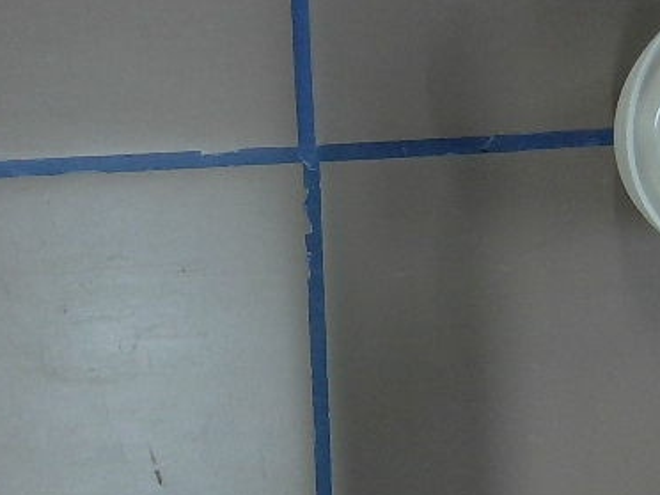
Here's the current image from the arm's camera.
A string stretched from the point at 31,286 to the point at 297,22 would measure 22.0 centimeters.
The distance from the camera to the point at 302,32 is 47.4 centimeters.
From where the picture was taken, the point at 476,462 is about 51.2 centimeters away.
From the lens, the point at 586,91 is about 49.0 centimeters away.
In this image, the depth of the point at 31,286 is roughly 48.1 centimeters.
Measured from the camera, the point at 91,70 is 46.8 centimeters away.
